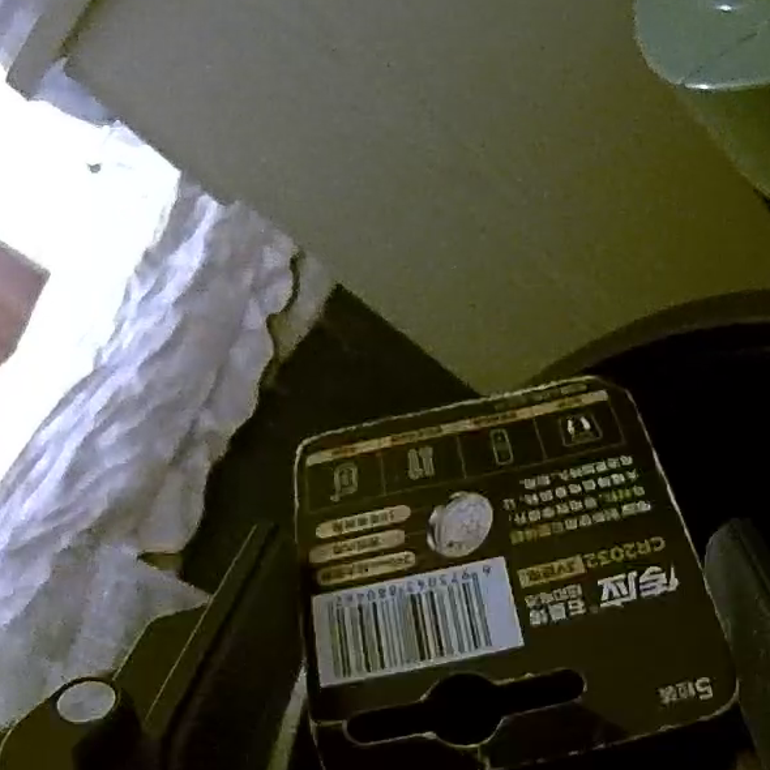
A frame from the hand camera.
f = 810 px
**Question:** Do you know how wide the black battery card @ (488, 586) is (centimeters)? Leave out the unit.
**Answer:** 5.7

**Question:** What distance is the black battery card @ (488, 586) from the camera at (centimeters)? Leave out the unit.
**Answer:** 11.1

